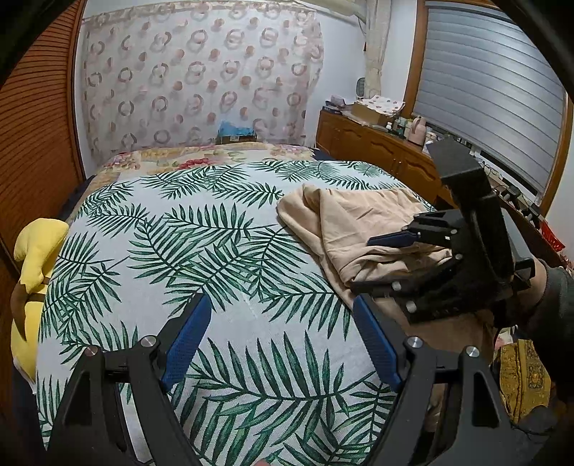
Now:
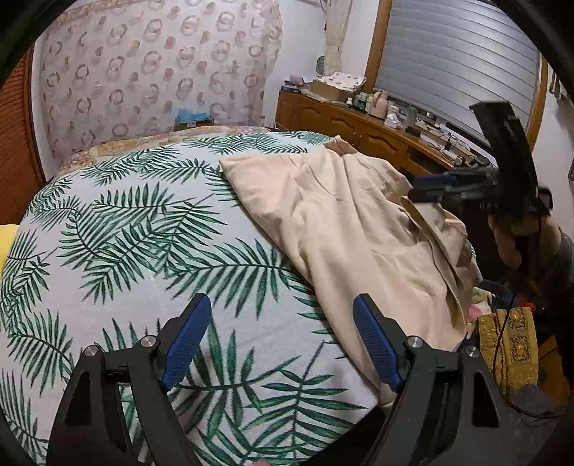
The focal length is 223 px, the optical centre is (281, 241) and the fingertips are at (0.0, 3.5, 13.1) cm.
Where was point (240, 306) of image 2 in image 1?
[331, 329]
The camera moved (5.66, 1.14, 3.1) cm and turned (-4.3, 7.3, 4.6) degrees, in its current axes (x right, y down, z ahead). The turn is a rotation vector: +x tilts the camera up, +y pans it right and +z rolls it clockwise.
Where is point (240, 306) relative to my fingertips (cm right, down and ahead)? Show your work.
In image 1: (331, 329)
Lens distortion: too large to triangulate
Depth by eye ≈ 16.3 cm
Right of the camera ≈ -3.1 cm
Down from the camera ≈ 4.9 cm
From the fingertips = (right, down, depth) - fingertips = (-3.1, 4.9, 16.3) - (0.0, 3.5, 13.1) = (-3.1, 1.4, 3.2) cm
Between the fingers? no
